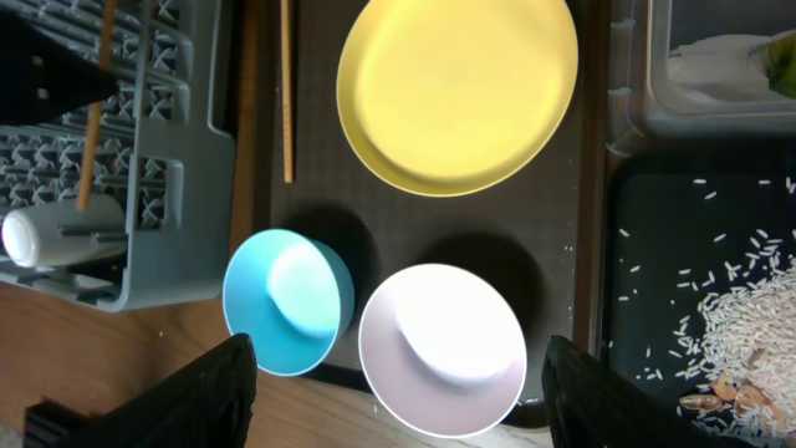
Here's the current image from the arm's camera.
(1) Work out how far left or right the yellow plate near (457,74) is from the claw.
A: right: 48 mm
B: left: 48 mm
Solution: A
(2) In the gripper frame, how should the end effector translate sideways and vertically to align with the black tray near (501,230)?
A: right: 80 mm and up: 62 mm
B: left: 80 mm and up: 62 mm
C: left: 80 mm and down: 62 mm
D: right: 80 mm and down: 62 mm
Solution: D
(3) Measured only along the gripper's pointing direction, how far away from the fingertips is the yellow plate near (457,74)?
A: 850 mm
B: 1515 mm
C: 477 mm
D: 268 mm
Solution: D
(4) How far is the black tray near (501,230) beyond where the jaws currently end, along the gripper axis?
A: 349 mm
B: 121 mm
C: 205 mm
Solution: C
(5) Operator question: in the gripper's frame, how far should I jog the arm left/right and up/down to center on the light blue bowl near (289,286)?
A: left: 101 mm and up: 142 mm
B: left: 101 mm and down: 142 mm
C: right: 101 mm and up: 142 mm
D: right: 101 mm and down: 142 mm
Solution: B
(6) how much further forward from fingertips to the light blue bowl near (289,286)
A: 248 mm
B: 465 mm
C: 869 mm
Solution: A
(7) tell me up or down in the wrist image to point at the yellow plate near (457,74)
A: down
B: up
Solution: B
